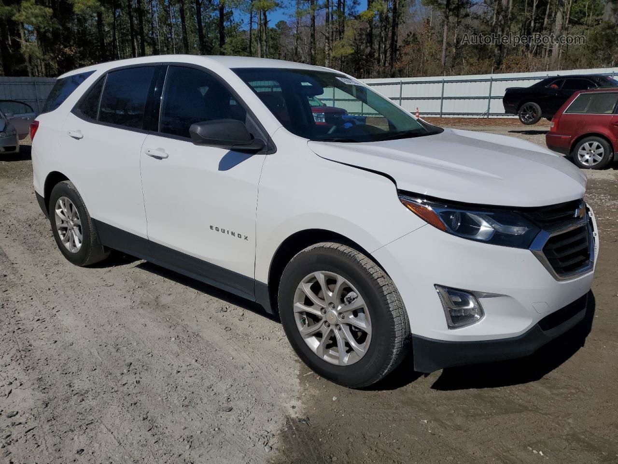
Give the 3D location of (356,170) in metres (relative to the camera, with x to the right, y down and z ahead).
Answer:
(0.25, -0.32, 2.72)

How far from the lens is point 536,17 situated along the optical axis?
48.1 metres

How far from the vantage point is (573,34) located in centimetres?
4341

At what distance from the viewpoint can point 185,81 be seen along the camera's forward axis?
3.71 metres

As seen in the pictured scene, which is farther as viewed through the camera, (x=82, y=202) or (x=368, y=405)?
(x=82, y=202)

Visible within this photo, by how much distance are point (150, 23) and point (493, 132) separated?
57012 mm

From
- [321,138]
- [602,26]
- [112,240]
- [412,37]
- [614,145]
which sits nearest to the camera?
[321,138]

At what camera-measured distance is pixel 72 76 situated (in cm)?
492

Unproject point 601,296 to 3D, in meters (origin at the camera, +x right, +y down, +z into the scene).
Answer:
(2.39, 0.52, 4.22)

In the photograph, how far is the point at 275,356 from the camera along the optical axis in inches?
133

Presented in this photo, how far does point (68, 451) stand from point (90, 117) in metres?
2.92

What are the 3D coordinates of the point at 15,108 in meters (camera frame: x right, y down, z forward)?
(-8.95, -3.75, 15.73)

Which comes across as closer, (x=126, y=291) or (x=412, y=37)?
(x=126, y=291)

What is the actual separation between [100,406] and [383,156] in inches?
80.9

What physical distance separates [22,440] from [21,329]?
4.48 ft

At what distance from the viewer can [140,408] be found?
9.24 feet

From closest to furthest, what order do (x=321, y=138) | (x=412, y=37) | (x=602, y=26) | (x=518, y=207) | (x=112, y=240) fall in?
(x=518, y=207), (x=321, y=138), (x=112, y=240), (x=602, y=26), (x=412, y=37)

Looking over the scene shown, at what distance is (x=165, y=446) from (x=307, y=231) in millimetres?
1315

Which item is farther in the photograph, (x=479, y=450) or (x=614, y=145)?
(x=614, y=145)

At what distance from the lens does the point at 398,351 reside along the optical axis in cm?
265

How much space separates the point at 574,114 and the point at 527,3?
44.4 metres

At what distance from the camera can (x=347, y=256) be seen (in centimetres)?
270

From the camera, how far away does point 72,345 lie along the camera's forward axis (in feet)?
11.4
